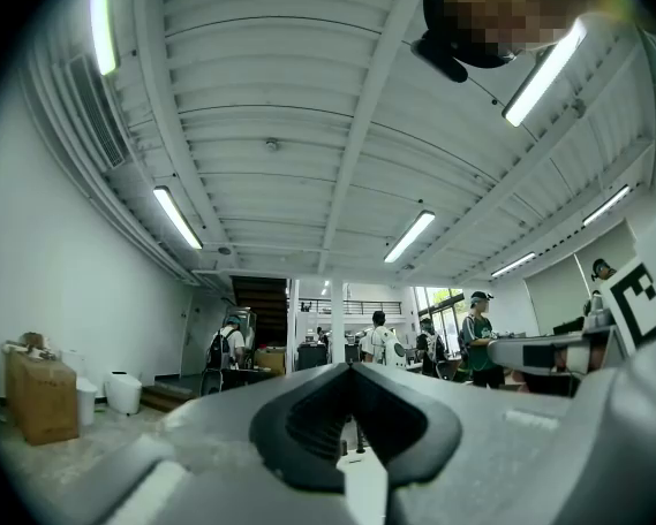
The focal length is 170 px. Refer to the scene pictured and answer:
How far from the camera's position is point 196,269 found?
3175 mm

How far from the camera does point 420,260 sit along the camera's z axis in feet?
9.877

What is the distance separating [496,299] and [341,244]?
196.42 inches

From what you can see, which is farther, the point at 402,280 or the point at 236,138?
the point at 402,280

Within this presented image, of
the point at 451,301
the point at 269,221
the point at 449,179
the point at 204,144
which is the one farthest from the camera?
the point at 451,301

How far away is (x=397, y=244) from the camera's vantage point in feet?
7.550

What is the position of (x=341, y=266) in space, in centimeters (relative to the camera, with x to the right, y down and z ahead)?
(28.5, 8.3, 358.6)

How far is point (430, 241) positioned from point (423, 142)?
5.915 feet

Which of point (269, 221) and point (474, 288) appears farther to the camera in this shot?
point (474, 288)

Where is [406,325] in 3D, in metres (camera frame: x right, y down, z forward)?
(2.617, 2.104, 5.246)

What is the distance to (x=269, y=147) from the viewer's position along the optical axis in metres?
1.442

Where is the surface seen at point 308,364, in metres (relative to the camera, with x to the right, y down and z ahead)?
(-0.379, 1.818, 2.816)

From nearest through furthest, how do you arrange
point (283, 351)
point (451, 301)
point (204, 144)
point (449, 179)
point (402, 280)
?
point (204, 144), point (449, 179), point (283, 351), point (402, 280), point (451, 301)

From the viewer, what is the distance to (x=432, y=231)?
2478mm

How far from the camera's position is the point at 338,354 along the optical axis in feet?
9.220

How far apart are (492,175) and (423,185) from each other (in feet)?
2.919

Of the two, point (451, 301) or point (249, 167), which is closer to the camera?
point (249, 167)

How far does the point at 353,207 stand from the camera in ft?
7.095

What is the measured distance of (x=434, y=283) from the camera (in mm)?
3860

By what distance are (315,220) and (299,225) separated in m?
0.254

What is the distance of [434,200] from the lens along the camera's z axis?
1.933 meters

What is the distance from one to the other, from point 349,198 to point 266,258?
2.098m

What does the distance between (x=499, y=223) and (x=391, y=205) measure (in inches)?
78.60
